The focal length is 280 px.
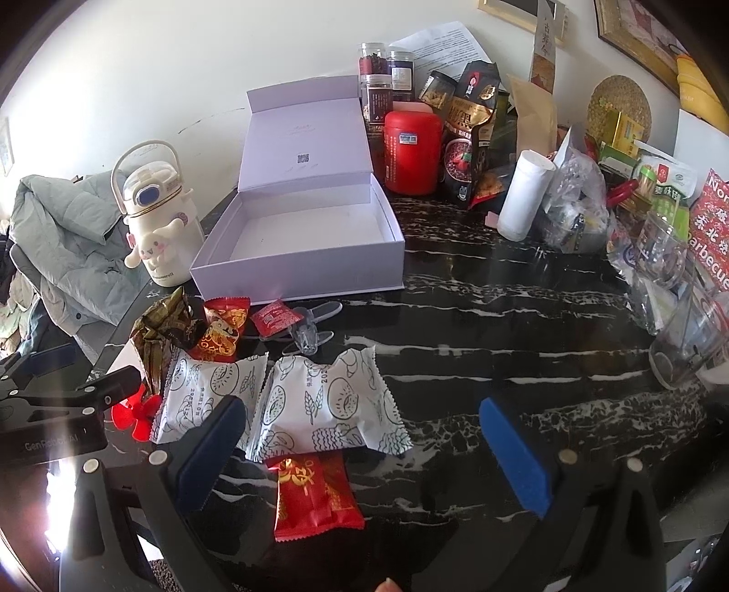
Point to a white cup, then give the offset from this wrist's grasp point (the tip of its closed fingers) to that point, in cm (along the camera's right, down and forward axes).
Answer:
(524, 203), offset (22.6, -19.3, 19.1)

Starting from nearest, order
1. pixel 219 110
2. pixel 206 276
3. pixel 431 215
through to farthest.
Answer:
pixel 206 276
pixel 431 215
pixel 219 110

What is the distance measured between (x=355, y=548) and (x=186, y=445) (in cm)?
13.9

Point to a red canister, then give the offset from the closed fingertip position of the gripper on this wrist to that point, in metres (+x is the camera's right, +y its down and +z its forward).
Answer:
(413,153), offset (0.086, -0.312, 0.283)

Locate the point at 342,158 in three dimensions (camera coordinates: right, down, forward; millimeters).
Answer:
(-32, -260, 413)

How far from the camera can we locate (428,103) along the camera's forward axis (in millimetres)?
439

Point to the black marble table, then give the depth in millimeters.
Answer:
[501,346], 241 millimeters

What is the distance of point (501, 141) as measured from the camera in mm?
421

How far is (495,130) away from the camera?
0.405 meters

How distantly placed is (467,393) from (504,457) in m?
0.138

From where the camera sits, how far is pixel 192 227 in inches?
11.60

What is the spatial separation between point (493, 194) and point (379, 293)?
0.285 m

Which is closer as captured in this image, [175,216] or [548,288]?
[175,216]

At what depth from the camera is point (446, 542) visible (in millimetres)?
133

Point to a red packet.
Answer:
(315, 497)

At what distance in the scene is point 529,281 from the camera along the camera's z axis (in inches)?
12.01

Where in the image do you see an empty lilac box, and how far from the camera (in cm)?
(301, 237), 38.1 cm

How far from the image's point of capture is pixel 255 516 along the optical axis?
14.9cm

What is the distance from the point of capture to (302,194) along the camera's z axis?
423mm

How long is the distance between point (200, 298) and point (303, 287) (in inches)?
5.59

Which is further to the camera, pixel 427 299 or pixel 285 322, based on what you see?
pixel 427 299

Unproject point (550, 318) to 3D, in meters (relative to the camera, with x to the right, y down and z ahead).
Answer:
(0.210, 0.004, 0.261)
